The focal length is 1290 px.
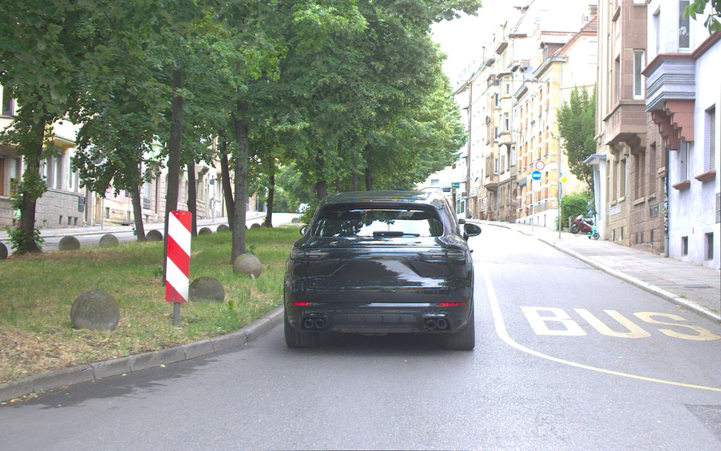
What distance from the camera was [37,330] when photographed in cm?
1231

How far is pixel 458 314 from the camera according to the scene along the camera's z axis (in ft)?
40.2

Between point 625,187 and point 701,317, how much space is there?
34653 millimetres

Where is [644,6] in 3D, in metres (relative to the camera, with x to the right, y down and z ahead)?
(9.53, -7.07, 42.72)

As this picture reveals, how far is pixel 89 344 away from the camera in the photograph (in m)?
12.0

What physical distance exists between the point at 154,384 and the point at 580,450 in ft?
13.4

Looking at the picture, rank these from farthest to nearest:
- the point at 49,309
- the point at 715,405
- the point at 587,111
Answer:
1. the point at 587,111
2. the point at 49,309
3. the point at 715,405

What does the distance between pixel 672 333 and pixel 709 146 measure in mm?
18432

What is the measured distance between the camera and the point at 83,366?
11111 mm

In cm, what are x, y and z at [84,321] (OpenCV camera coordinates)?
(-270, 99, 1271)

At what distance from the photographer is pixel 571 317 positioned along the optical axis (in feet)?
57.7

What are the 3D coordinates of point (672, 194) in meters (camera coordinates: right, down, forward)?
(9.58, -0.79, 39.17)

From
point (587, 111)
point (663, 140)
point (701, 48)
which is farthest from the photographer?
point (587, 111)

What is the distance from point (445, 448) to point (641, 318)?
1014 centimetres

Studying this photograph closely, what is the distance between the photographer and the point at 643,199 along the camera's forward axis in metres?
46.5

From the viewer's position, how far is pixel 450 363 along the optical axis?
12.5 metres

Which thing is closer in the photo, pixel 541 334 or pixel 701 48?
pixel 541 334

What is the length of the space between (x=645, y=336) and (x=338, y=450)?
806 cm

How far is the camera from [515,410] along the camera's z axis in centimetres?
976

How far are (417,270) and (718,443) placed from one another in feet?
13.3

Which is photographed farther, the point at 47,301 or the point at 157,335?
the point at 47,301

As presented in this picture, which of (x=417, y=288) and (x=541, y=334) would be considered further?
(x=541, y=334)

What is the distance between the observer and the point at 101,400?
33.0 ft
